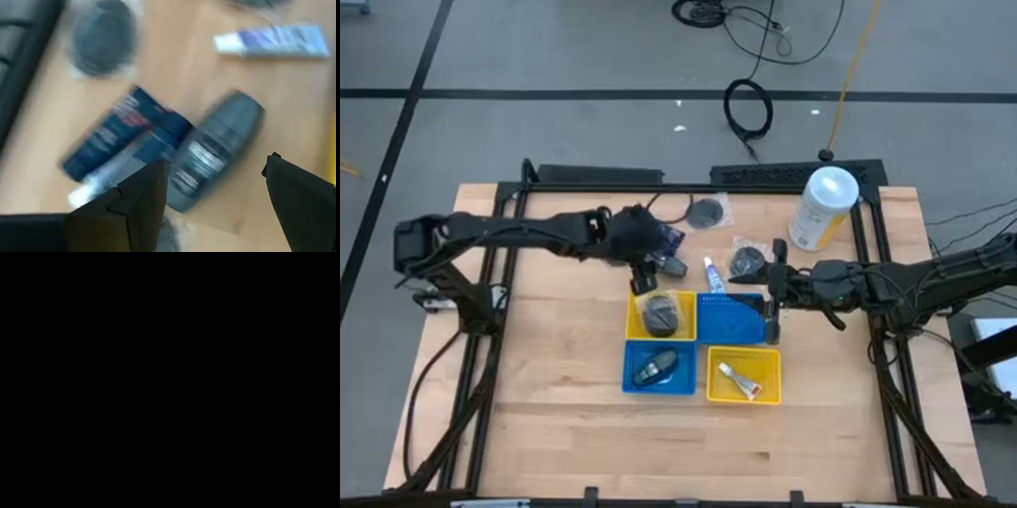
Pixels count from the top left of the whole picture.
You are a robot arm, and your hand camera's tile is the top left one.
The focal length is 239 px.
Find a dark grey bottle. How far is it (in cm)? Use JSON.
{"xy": [217, 145], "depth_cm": 17.8}
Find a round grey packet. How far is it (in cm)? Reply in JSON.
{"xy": [104, 34], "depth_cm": 25.6}
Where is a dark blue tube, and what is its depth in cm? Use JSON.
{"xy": [121, 138], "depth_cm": 21.8}
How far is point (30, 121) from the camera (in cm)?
25.8
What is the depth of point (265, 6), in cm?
24.1
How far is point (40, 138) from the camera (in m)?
0.251
